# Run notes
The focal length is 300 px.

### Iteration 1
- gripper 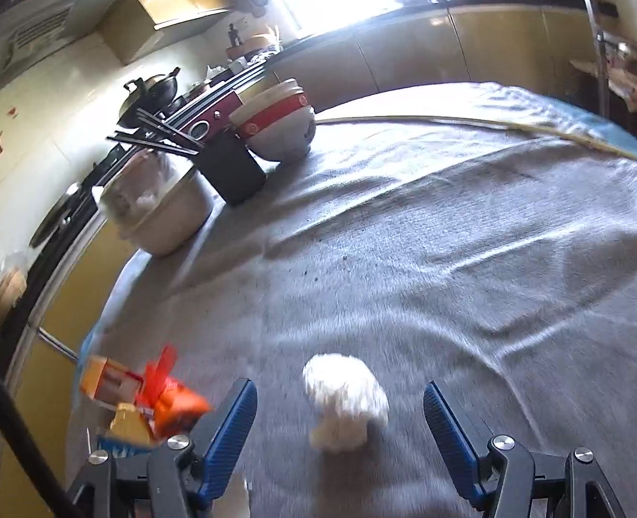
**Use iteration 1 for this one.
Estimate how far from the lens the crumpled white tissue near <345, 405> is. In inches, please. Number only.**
4.7


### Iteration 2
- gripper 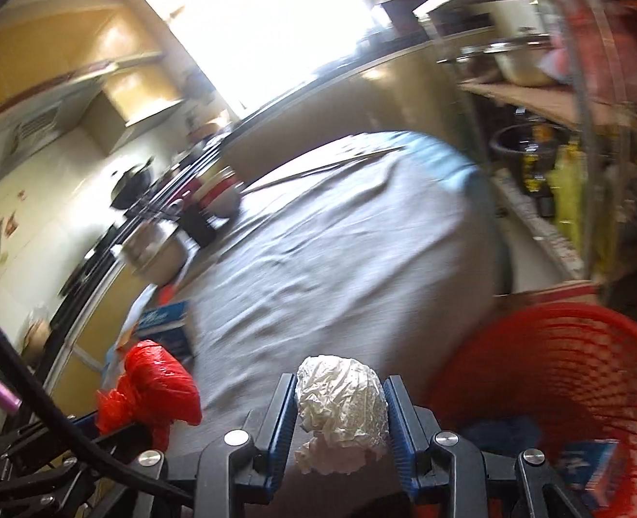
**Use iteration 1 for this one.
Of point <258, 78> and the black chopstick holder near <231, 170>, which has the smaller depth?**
black chopstick holder near <231, 170>

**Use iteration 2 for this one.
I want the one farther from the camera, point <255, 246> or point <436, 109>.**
point <436, 109>

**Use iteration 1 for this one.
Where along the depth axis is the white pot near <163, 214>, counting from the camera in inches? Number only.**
15.0

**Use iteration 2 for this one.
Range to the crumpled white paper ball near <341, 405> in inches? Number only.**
3.6

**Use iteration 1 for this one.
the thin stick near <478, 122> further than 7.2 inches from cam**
yes

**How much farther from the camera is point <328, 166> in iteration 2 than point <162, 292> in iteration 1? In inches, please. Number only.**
9.5

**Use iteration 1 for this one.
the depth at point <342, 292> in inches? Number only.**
8.4

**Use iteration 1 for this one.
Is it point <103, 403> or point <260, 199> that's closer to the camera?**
point <103, 403>

